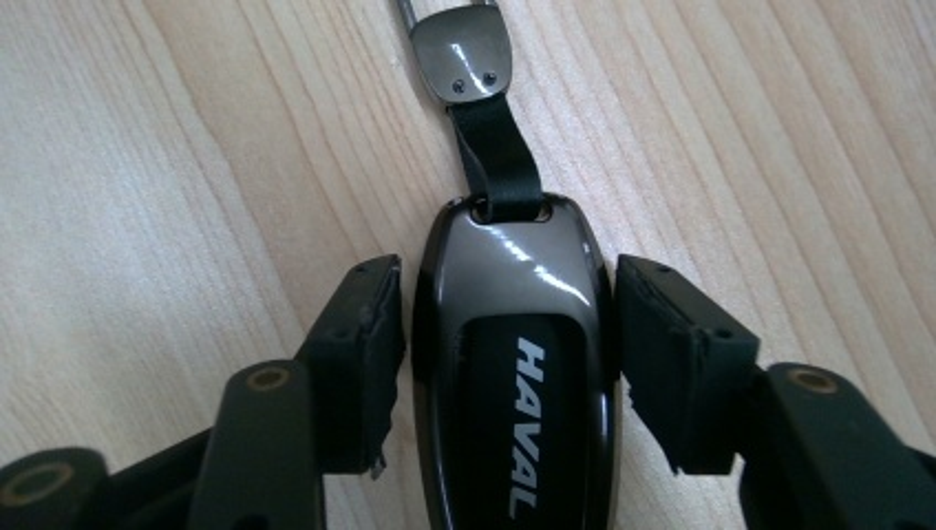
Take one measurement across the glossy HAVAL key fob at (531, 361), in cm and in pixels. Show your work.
True size ≈ 3.6 cm
Opposite edges: (413, 361), (614, 361)
Apparent size = 614 - 413 = 201 px
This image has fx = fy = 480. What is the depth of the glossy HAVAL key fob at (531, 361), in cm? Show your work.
Distance from the camera = focal length · true size / apparent size = 480 · 3.6 / 201 = 8.6 cm
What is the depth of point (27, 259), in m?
0.109
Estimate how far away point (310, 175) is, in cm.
11.0
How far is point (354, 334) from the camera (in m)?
0.068
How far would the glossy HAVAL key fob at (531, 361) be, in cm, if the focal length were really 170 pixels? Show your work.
Distance from the camera = focal length · true size / apparent size = 170 · 3.6 / 201 = 3.0 cm
